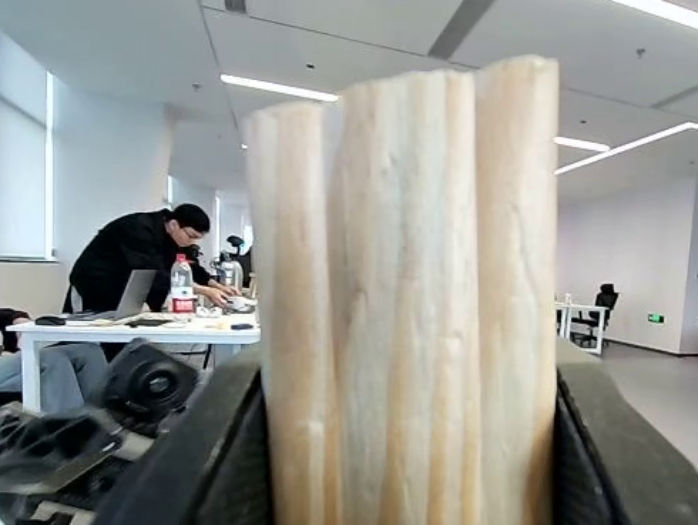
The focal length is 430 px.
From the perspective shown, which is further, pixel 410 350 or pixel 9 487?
pixel 9 487

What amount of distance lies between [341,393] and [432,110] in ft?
0.146

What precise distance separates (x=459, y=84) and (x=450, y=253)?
2.6cm

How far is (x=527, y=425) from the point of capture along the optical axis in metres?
0.061

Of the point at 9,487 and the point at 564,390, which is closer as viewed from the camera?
the point at 564,390

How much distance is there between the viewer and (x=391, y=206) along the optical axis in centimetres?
6.6

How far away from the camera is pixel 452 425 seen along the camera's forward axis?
6.1cm

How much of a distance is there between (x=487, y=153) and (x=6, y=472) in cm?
31.3

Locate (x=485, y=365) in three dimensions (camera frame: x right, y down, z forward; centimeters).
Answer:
(2.1, 1.6, 6.3)

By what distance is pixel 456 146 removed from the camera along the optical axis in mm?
66

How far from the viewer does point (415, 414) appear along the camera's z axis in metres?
0.061

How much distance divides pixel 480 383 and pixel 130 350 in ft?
0.884

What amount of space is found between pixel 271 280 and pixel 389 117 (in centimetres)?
3.1

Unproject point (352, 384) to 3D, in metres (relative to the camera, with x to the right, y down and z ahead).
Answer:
(0.001, 0.019, 0.065)

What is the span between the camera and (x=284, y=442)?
2.64 inches

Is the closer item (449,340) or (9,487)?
(449,340)

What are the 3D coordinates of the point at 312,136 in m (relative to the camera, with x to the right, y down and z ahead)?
(-0.005, -0.019, 0.071)

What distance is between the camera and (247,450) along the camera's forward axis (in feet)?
0.205

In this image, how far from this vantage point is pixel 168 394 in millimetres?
271

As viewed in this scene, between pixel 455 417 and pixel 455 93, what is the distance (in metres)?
0.049

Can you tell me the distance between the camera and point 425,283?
6.3 cm
